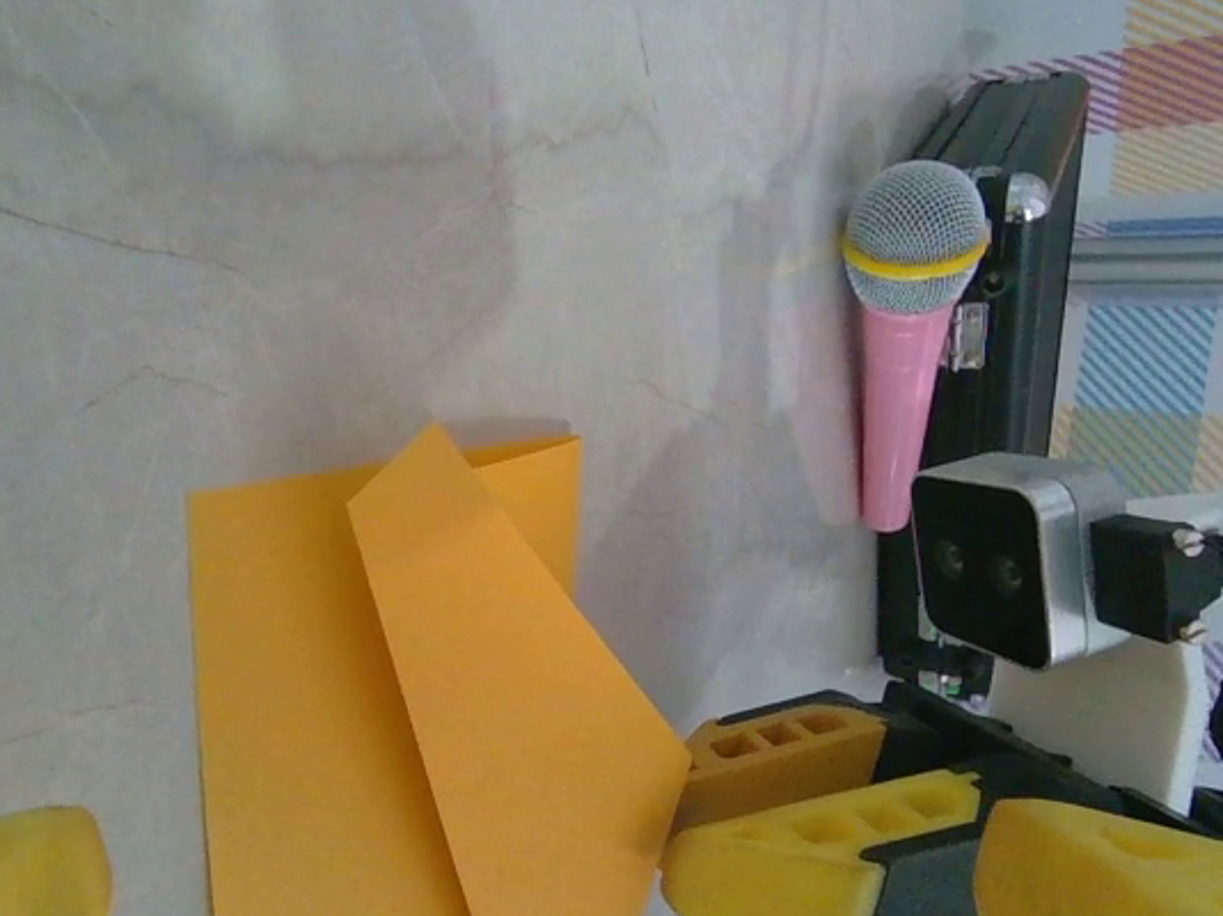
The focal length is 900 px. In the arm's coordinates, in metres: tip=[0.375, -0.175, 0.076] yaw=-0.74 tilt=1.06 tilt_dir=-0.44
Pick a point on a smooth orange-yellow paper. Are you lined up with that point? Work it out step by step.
Smooth orange-yellow paper: at (557, 772)
Spot straight below the gripper: (181, 738)
Gap right in the image ≈ 0.061 m
Gap up in the image ≈ -0.027 m
Image right, in the arm's axes = (cos(yaw), sin(yaw)) = (cos(-0.74), sin(-0.74)) = (0.738, -0.674)
Image up, in the arm's axes = (-sin(yaw), cos(yaw)) = (0.674, 0.738)
Move = gap right × image right + gap up × image up = 0.061 × (0.738, -0.674) + (-0.027) × (0.674, 0.738) = (0.027, -0.061) m
Goal = tip + move = (0.375, -0.175) + (0.027, -0.061) = (0.402, -0.236) m
Length of the move = √(0.027² + (-0.061)²) = 0.067 m
Lined up (within 0.02 m)? 0.067 ≥ 0.02, so no
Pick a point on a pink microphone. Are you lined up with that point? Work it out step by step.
Pink microphone: at (914, 246)
Spot straight below the gripper: (181, 738)
Gap right in the image ≈ 0.291 m
Gap up in the image ≈ 0.083 m
Image right, in the arm's axes = (cos(yaw), sin(yaw)) = (cos(-0.74), sin(-0.74)) = (0.738, -0.674)
Image up, in the arm's axes = (-sin(yaw), cos(yaw)) = (0.674, 0.738)
Move = gap right × image right + gap up × image up = 0.291 × (0.738, -0.674) + 0.083 × (0.674, 0.738) = (0.271, -0.135) m
Goal = tip + move = (0.375, -0.175) + (0.271, -0.135) = (0.646, -0.310) m
Length of the move = √(0.271² + (-0.135)²) = 0.303 m
Lined up (within 0.02 m)? 0.303 ≥ 0.02, so no
